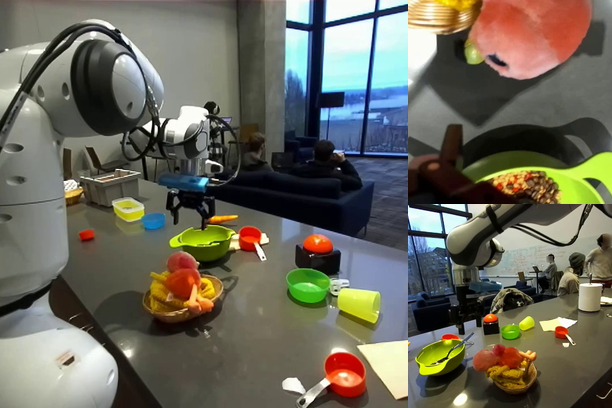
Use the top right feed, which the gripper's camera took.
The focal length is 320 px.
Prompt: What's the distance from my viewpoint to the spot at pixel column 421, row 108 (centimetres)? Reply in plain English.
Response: The camera is separated from the spot at pixel column 421, row 108 by 34.5 centimeters.

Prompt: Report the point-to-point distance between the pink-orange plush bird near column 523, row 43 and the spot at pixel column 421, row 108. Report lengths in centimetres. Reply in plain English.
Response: distance from the pink-orange plush bird near column 523, row 43 to the spot at pixel column 421, row 108 is roughly 17.0 centimeters

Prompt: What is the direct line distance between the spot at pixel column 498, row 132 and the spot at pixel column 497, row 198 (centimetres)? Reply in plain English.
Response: The actual distance between the spot at pixel column 498, row 132 and the spot at pixel column 497, row 198 is close to 27.9 centimeters.

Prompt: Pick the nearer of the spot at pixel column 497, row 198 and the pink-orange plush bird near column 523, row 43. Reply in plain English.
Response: In this photo, of the spot at pixel column 497, row 198 and the pink-orange plush bird near column 523, row 43, the one closer to the camera is the spot at pixel column 497, row 198.

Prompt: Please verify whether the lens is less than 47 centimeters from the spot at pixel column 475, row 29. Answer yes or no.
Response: Yes.

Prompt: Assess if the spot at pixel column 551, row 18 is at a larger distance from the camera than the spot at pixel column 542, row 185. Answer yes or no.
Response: No.

